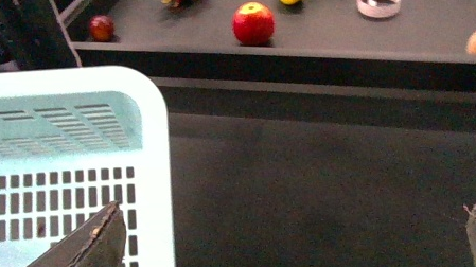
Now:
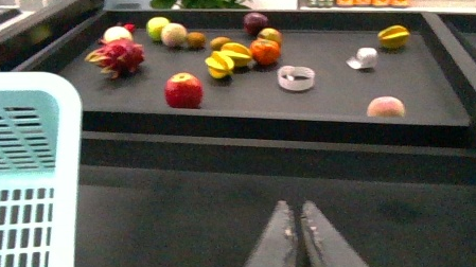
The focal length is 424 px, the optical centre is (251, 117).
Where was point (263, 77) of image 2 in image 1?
[339, 1]
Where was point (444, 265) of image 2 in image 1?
out of view
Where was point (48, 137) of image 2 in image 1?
[123, 125]
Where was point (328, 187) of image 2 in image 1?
[423, 140]
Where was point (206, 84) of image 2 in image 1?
[275, 12]
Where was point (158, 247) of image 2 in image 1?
[240, 208]
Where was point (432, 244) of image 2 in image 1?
out of view
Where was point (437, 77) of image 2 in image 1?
out of view
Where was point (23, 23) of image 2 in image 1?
out of view
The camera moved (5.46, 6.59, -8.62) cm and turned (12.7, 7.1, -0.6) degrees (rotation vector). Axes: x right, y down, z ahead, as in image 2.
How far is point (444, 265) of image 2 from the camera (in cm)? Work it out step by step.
Match in image 1: out of view, so can't triangulate
Depth ≈ 63.1 cm
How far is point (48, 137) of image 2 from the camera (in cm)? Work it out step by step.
Match in image 1: (123, 125)
Lens distortion: small
Corrected for the turn = (123, 125) rotated by (-12.7, -7.1, 0.6) degrees = (57, 222)
Shift in y = 222 - 137 = 85 px
Pixels from centre = 222 - 117 = 105 px
Depth = (focal length · move down - pixels from centre · move ahead) / shift = (424 · 6.59 - 105 · (-8.62)) / 85 = (2794.16 - (-905.1)) / 85 = 3699.26 / 85 = 43.5 cm
